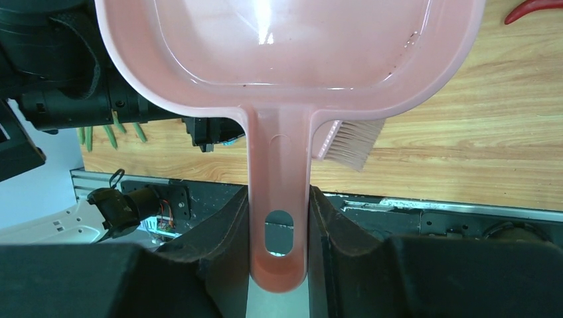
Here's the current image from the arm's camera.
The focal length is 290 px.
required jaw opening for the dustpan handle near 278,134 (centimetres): 2.4
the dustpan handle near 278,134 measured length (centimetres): 7.9
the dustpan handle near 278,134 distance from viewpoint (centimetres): 11.6
